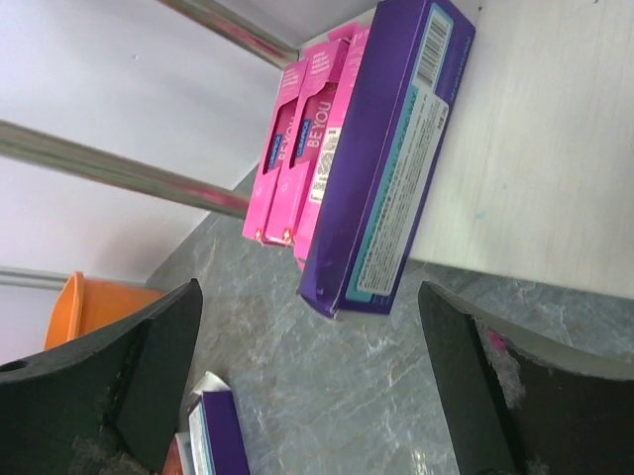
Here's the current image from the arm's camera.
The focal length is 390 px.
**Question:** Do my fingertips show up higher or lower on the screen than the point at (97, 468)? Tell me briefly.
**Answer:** In the camera image, the fingertips appear higher than the point at (97, 468).

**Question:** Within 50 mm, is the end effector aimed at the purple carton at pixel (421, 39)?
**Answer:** No.

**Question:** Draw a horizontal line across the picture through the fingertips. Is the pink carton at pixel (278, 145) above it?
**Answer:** Yes.

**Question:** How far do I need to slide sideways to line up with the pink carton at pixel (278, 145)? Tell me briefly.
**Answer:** Looks like 28 mm left.

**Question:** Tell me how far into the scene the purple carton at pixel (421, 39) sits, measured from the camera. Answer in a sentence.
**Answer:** It's about 210 mm away.

